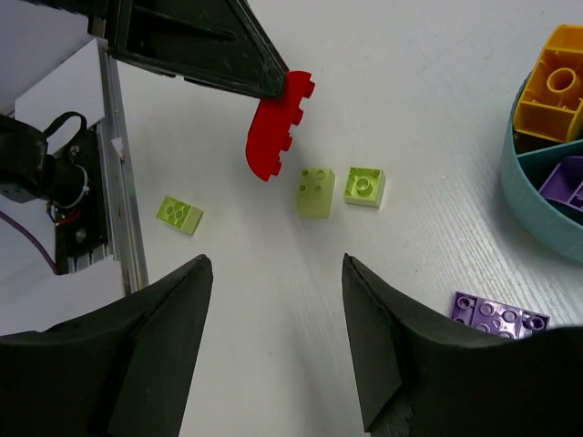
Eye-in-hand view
- the green brick located at (x=316, y=181) grip opening: 3.4cm.
- the green brick located at (x=316, y=181) distance to camera: 35.7cm.
- the green brick located at (x=316, y=181) major axis length: 5.0cm.
- camera depth of the round teal bowl located at (x=525, y=172): 23.1cm.
- lens-to-red lego located at (x=268, y=138) distance: 19.6cm.
- est. distance the red lego located at (x=268, y=138) to the green brick located at (x=316, y=181): 16.5cm.
